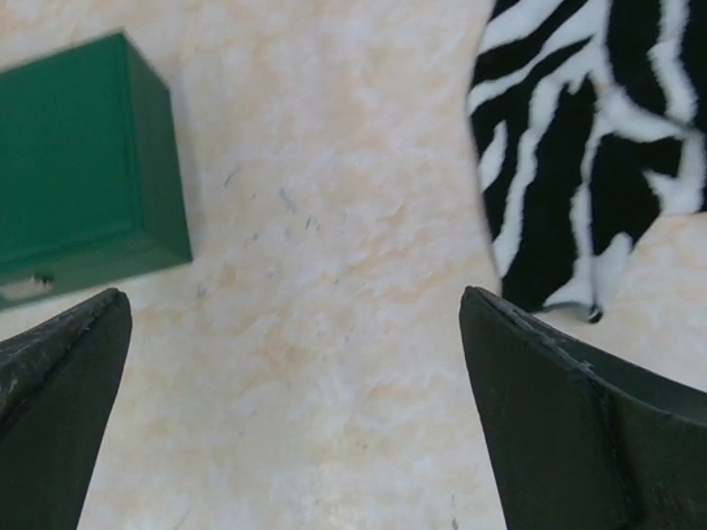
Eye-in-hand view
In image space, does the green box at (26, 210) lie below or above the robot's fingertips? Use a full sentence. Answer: In the image, the green box at (26, 210) is above the robot's fingertips.
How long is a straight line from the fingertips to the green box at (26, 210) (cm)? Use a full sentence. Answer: Measured from the fingertips, the green box at (26, 210) is 32.2 centimetres away.
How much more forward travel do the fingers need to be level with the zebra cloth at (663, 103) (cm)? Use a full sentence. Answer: The forward distance from the fingertips along the tool axis to the zebra cloth at (663, 103) is 22.6 centimetres.
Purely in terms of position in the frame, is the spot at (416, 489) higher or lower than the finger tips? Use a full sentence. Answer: The spot at (416, 489) is lower in the frame.
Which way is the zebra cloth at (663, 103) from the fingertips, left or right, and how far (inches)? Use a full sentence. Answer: The lateral shift required before the jaws line up with the zebra cloth at (663, 103) is 9.7 inches right.
